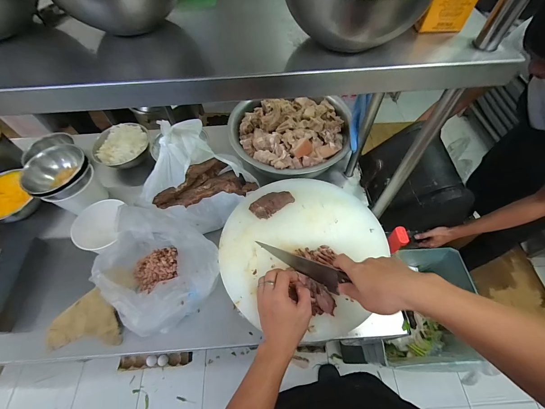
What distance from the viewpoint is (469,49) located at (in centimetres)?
30.1

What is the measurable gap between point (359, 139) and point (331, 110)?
0.548ft

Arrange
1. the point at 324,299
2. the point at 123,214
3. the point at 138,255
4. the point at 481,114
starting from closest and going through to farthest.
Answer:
the point at 324,299, the point at 123,214, the point at 138,255, the point at 481,114

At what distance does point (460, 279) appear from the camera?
35.30 inches

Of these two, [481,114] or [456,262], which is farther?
[481,114]

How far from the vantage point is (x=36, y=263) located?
65.2 cm

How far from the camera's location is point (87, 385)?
50.36 inches

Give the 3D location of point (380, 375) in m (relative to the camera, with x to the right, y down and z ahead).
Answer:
(0.505, 0.800, 1.200)

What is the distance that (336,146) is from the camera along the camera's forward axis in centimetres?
69.2

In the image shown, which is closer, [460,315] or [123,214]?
[460,315]

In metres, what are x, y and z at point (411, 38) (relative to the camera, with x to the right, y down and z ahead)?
(0.172, -0.205, 0.316)

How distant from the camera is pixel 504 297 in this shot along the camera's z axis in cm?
143.9

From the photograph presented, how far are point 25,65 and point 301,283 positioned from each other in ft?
1.81

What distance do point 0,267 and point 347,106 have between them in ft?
3.30

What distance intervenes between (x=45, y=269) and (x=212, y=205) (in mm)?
460

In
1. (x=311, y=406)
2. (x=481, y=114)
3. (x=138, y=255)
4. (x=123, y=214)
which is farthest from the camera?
(x=481, y=114)

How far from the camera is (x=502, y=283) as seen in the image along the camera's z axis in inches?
57.65

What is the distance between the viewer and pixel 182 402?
47.65 inches

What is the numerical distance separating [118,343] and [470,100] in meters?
1.28

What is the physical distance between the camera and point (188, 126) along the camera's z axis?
0.67 meters

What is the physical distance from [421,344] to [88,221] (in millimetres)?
1121

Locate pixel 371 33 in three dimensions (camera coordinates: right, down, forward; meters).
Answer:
(0.106, -0.184, 0.276)

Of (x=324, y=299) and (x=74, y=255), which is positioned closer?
(x=324, y=299)
